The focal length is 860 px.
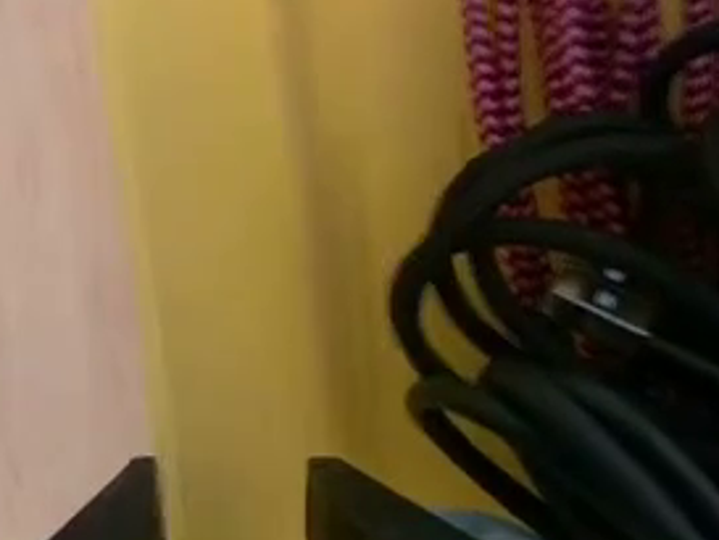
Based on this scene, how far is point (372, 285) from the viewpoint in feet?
0.45

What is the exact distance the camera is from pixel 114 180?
0.15 meters

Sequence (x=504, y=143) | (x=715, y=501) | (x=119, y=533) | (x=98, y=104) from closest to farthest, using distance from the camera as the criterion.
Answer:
(x=119, y=533), (x=715, y=501), (x=504, y=143), (x=98, y=104)

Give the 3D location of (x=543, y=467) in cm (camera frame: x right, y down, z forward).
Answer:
(2.1, 2.3, 10.6)

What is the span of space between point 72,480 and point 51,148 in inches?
2.39

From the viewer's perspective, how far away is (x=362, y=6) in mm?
139

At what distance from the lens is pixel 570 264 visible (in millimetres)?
120

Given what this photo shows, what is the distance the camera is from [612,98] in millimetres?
125

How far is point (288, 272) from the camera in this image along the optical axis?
0.445 feet

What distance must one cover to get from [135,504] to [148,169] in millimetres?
66

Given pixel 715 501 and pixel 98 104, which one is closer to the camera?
pixel 715 501

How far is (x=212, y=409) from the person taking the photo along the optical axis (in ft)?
0.43

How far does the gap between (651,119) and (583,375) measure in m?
0.03

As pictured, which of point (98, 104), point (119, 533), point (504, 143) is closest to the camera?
point (119, 533)

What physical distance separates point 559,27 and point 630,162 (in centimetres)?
2.3

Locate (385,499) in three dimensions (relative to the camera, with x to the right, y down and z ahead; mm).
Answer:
(2, 24, 92)

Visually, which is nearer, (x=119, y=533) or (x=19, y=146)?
(x=119, y=533)

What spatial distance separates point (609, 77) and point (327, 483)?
6.7 centimetres

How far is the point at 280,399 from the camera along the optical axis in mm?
133

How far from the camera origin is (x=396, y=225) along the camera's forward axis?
0.14 metres

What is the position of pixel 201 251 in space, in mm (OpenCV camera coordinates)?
(-25, -3, 133)

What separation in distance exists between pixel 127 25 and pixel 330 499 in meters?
0.09

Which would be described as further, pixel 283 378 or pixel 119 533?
pixel 283 378
